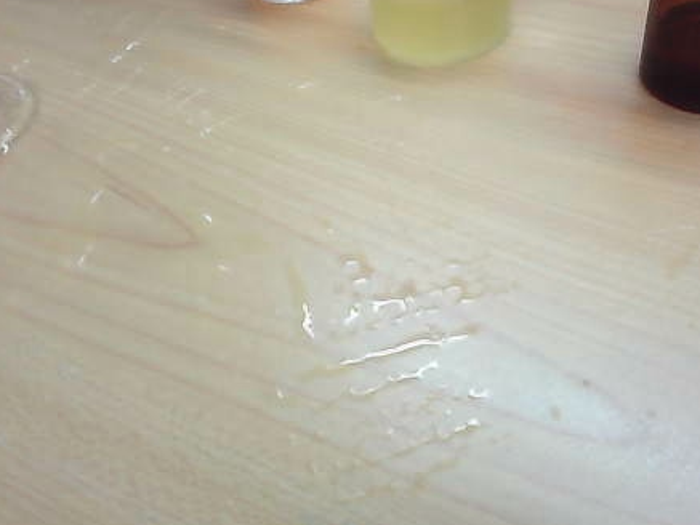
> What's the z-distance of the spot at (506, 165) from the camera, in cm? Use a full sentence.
In this image, the depth of the spot at (506, 165) is roughly 25.1 cm.
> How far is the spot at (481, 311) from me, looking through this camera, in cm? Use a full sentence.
The estimated depth of the spot at (481, 311) from the camera is 21.0 cm.
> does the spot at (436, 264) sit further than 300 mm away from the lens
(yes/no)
No.
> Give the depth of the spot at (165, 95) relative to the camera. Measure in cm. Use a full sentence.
In camera coordinates, the spot at (165, 95) has a depth of 30.8 cm.
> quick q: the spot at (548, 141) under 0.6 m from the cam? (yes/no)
Yes.
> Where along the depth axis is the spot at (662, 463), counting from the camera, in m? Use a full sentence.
The spot at (662, 463) has a depth from the camera of 0.172 m.
